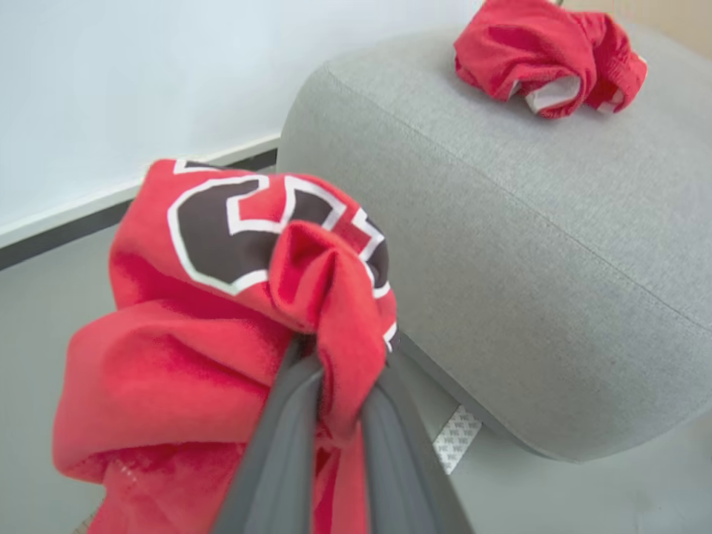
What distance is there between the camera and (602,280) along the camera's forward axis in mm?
315

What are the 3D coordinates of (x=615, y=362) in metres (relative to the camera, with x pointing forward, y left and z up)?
(0.319, -0.226, -0.083)

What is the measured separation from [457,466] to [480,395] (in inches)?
5.04

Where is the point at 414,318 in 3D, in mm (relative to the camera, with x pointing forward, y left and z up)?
(444, -71, -64)

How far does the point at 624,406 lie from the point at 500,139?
10.78 inches

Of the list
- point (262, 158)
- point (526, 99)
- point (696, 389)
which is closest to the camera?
point (696, 389)

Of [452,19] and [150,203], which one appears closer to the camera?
[150,203]

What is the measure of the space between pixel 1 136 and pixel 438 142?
518 mm

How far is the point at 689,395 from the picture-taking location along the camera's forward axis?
310 millimetres

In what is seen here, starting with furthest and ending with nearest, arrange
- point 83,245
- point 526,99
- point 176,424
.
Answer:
point 83,245, point 526,99, point 176,424

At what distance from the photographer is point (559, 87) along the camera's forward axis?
0.355 m

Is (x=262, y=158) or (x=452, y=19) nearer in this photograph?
(x=262, y=158)

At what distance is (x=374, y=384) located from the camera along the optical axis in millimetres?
78

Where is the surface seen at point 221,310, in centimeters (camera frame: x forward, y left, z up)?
(9.5, 3.7, -1.2)

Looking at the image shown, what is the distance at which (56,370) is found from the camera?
1.378 ft

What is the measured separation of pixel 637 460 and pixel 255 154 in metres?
0.851

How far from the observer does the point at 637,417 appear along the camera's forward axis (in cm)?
33.4

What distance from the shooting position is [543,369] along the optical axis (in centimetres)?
35.9

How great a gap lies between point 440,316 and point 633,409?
19.1 centimetres

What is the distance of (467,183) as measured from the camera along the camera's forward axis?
1.168ft

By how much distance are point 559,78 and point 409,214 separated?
7.23 inches

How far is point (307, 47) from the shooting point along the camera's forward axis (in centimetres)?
67.3

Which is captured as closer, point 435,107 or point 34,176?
point 435,107
